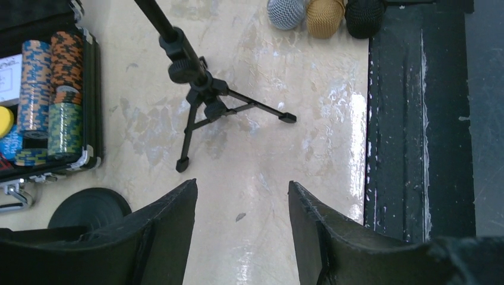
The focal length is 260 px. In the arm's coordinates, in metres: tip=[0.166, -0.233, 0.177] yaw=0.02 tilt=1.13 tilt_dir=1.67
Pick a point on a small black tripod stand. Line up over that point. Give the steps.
Small black tripod stand: at (188, 71)
Spot straight below the gripper: (269, 203)
Offset right in the image ≈ -0.042 m
Offset up in the image ≈ 0.085 m
Image right, in the arm's axes = (cos(yaw), sin(yaw)) = (cos(0.02), sin(0.02)) = (1.000, 0.020)
Image up, in the arm's axes = (-sin(yaw), cos(yaw)) = (-0.020, 1.000)
Move = offset right × image right + offset up × image up = -0.042 × (1.000, 0.020) + 0.085 × (-0.020, 1.000) = (-0.044, 0.084) m
Goal = tip + move = (0.166, -0.233) + (-0.044, 0.084) = (0.122, -0.149) m
Distance to move = √((-0.044)² + 0.084²) = 0.095 m
Already lined up (within 0.02 m)? 0.095 ≥ 0.02, so no
